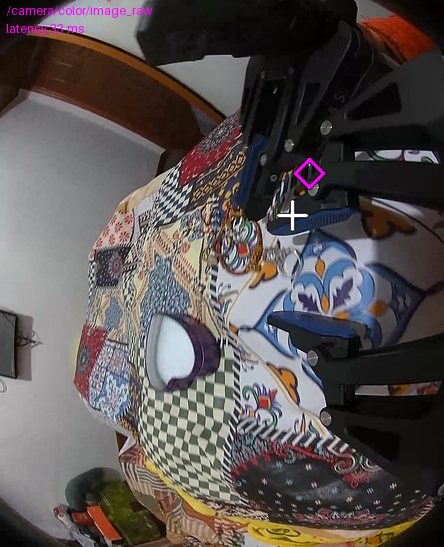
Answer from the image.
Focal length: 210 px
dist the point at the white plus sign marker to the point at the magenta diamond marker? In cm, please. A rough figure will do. I get 7 cm.
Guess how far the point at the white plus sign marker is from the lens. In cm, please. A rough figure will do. About 9 cm.
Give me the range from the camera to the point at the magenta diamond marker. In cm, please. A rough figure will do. I'd estimate 13 cm.
